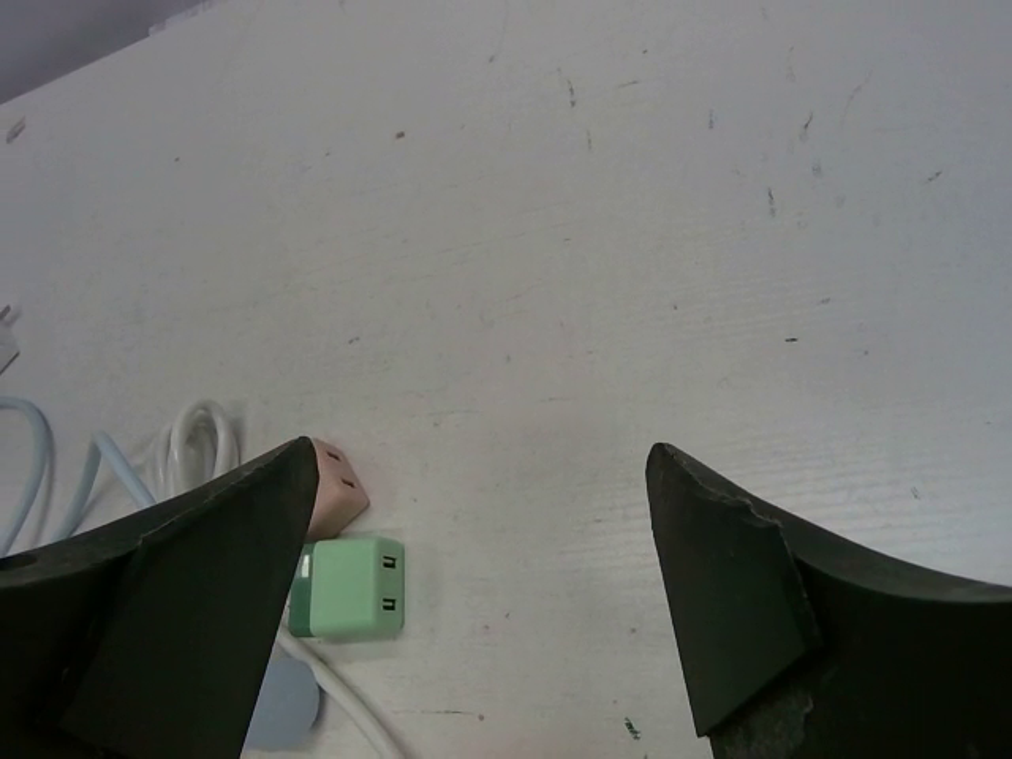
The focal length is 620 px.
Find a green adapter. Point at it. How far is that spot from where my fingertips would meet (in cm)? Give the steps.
Where the fingertips would meet: pixel (480, 457), depth ≈ 14.9 cm
Green adapter: pixel (345, 596), depth ≈ 26.2 cm
Forward = object depth − fingertip depth = 26.2 − 14.9 = 11.3 cm
Right of the fingertips ≈ -6.2 cm
Down from the fingertips ≈ 7.2 cm
Total distance = √(forward² + right² + down²) = √(11.3² + (-6.2)² + 7.2²) = 14.8 cm
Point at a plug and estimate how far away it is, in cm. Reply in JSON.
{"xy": [342, 498], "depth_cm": 28.6}
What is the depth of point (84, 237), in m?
0.49
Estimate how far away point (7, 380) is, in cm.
46.3
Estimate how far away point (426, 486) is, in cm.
29.7
